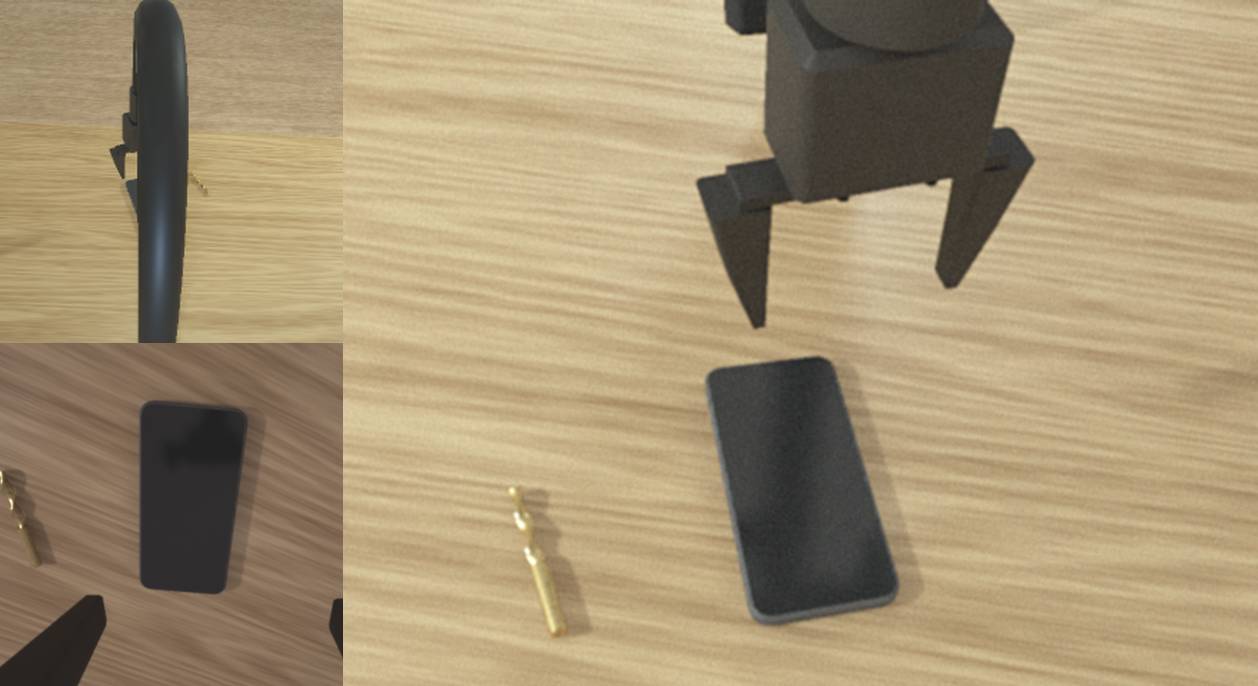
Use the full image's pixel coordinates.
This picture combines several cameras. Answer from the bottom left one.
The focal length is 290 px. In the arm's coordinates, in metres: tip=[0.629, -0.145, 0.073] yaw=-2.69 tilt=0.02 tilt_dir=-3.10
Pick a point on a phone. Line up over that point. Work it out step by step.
Phone: at (188, 493)
Going straight down, the gripper lands at: (214, 499)
Gap right in the image ≈ -0.019 m
Gap up in the image ≈ 0.005 m
Image right, in the arm's axes = (cos(yaw), sin(yaw)) = (cos(-2.69), sin(-2.69)) = (-0.900, -0.436)
Image up, in the arm's axes = (-sin(yaw), cos(yaw)) = (0.436, -0.900)
Move = gap right · image right + gap up · image up = -0.019 · (-0.900, -0.436) + 0.005 · (0.436, -0.900) = (0.019, 0.004) m
Target = tip + move = (0.629, -0.145) + (0.019, 0.004) = (0.648, -0.141) m
Distance to move = √(0.019² + 0.004²) = 0.019 m
Lined up already (within 0.02 m)? 0.019 < 0.02, so yes
